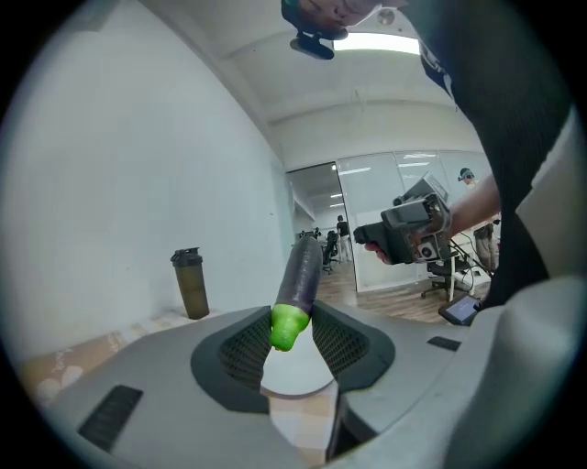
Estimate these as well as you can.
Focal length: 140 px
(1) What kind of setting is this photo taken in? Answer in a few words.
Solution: an indoor office or lab space
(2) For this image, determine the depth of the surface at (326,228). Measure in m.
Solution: 3.71
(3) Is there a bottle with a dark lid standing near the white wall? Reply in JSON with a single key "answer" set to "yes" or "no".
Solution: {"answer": "yes"}
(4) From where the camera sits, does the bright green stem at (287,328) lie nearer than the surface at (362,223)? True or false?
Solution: True.
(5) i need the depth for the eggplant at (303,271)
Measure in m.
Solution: 0.13
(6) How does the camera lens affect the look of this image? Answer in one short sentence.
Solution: The wide fisheye lens bends straight lines and leaves the corners dark.
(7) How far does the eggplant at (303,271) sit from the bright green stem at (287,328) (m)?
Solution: 0.05
